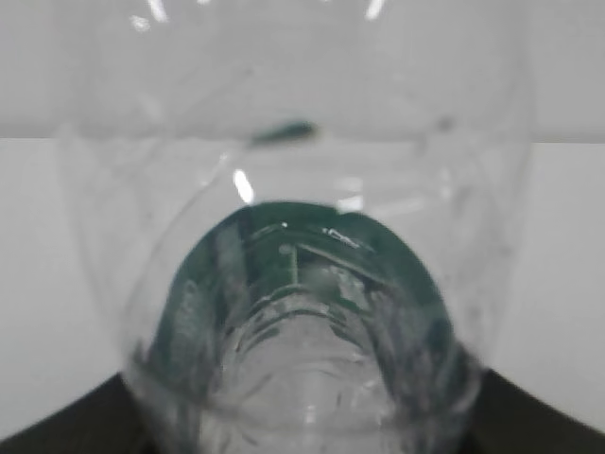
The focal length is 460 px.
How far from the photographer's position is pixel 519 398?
0.072 m

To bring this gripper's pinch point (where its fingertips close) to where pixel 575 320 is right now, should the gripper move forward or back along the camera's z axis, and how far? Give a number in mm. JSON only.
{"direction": "forward", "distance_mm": 88}

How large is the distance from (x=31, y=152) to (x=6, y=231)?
10.7cm

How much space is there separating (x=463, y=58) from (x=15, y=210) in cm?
32.8

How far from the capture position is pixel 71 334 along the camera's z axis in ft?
0.697

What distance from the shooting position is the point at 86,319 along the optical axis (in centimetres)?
22.0

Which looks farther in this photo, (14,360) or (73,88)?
(73,88)

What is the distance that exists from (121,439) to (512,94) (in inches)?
14.88

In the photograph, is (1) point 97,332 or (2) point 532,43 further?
(2) point 532,43

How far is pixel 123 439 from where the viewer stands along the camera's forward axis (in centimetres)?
6.1

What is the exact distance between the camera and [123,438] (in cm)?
6.2

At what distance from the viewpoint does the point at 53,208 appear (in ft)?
0.983

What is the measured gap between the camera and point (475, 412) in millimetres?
68

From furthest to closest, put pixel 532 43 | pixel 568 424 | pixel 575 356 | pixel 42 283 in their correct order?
pixel 532 43, pixel 42 283, pixel 575 356, pixel 568 424

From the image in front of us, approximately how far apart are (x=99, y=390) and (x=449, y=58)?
0.343m

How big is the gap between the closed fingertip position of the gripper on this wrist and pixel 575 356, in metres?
0.138

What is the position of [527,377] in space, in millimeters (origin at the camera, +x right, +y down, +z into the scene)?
(88, 67, 185)

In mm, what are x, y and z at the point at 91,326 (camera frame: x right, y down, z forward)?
(-99, 54, 216)

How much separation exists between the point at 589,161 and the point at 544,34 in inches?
3.69

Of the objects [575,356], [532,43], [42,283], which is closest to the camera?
[575,356]

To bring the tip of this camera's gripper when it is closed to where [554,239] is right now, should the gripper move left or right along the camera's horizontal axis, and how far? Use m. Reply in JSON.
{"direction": "right", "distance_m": 0.138}

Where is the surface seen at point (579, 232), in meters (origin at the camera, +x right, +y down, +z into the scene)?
(0.153, 0.013, 0.261)

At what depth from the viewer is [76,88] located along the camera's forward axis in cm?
38.1

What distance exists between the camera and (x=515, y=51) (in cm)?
33.9

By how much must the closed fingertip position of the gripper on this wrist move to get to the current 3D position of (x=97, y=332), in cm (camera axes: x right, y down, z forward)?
(-9.3, 3.0, 9.1)

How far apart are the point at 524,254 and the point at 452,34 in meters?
0.177

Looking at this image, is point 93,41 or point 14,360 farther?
point 93,41
